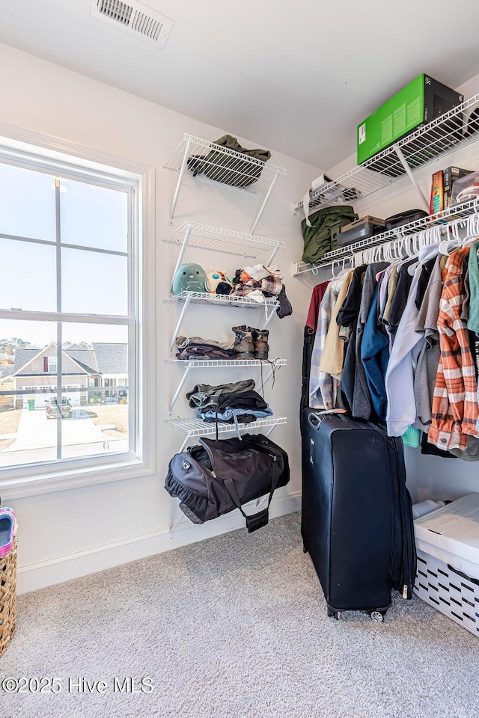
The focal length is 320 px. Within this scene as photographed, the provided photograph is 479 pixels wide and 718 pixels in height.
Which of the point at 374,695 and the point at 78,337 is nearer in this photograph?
the point at 374,695

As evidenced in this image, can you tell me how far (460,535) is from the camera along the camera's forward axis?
133 cm

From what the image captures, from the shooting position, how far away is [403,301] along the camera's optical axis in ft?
4.60

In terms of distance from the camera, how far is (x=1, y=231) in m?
1.57

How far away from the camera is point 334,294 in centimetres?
187

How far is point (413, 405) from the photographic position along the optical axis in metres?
1.33

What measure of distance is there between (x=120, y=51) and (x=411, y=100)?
1.40m

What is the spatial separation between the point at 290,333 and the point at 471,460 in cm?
135

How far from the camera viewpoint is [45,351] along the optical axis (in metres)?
1.66

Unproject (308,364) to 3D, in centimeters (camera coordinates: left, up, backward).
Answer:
(-46, -4, -215)

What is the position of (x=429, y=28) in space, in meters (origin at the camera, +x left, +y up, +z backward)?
(-0.81, 1.42, -1.38)

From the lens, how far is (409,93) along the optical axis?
156 cm

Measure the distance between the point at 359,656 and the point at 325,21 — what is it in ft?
8.29

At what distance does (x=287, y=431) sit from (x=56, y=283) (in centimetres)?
171

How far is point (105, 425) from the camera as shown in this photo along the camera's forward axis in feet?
5.95

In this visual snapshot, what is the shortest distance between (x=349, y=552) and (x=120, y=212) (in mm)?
2067

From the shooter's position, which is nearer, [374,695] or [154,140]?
[374,695]

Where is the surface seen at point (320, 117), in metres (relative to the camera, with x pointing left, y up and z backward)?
(-0.48, 1.43, -1.91)

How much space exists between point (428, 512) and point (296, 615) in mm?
789

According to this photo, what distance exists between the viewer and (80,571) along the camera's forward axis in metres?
1.63

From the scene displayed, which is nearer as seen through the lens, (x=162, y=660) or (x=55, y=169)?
(x=162, y=660)

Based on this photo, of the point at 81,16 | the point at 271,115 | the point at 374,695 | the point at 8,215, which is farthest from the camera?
the point at 271,115

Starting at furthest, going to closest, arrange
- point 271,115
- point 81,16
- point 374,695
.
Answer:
point 271,115 > point 81,16 > point 374,695
